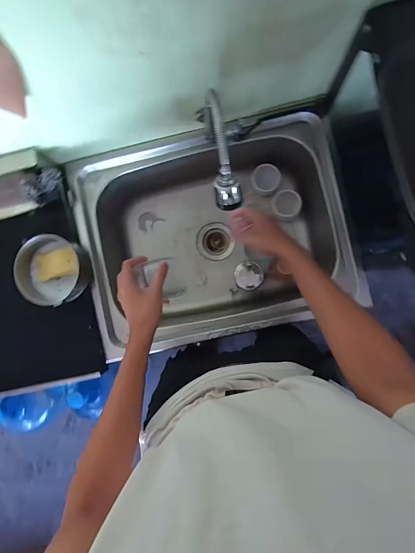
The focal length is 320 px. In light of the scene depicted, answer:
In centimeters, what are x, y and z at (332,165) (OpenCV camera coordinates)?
(28.7, -25.5, 74.1)

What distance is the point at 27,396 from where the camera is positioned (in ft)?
3.91

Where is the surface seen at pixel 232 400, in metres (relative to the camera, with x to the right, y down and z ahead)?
(0.032, 0.155, 0.404)

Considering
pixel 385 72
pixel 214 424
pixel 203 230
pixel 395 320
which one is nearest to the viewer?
pixel 214 424

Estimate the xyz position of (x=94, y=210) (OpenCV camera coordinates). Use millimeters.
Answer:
(-275, -160, 786)

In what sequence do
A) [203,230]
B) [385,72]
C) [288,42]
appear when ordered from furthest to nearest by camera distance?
1. [203,230]
2. [288,42]
3. [385,72]

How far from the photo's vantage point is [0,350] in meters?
0.76

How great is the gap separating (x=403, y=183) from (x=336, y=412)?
13.23 inches

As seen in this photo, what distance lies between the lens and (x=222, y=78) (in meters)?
0.59

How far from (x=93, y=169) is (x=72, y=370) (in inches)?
18.79

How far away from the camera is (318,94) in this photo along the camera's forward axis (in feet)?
2.35

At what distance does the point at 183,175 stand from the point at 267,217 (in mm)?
397

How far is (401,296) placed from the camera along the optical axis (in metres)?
1.46

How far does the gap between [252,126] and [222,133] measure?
1.051 feet

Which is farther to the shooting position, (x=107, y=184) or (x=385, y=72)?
(x=107, y=184)

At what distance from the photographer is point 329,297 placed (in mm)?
450

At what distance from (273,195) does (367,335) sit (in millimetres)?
586

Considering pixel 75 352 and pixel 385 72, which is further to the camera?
pixel 75 352

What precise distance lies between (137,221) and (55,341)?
1.288ft

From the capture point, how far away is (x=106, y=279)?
785 mm

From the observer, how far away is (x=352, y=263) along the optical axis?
728 mm

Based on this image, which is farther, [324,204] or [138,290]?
[324,204]

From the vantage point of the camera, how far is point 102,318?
2.513 ft
